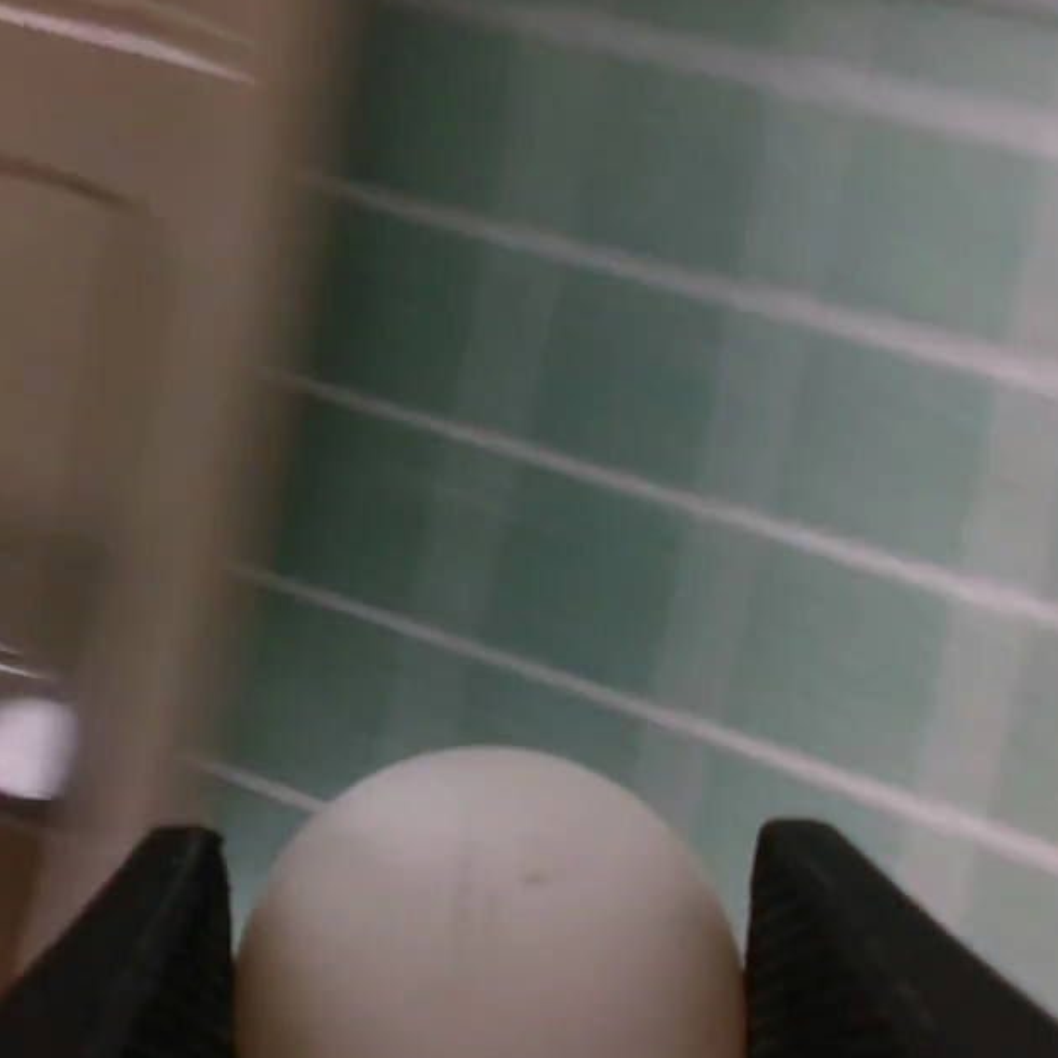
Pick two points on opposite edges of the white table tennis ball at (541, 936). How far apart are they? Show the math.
Physical size ≈ 3.6 cm
Edges: (245, 936), (731, 936)
Size in the image = 731 − 245 = 486 px
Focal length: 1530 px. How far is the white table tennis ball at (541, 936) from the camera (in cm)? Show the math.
Distance = focal length × physical size / size in the image = 1530 × 3.6 / 486 = 11.3 cm
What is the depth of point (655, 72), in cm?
26.6
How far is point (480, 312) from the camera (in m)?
0.28
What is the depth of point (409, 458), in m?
0.28
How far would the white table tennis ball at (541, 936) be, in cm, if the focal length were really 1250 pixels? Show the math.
Distance = focal length × physical size / size in the image = 1250 × 3.6 / 486 = 9.3 cm
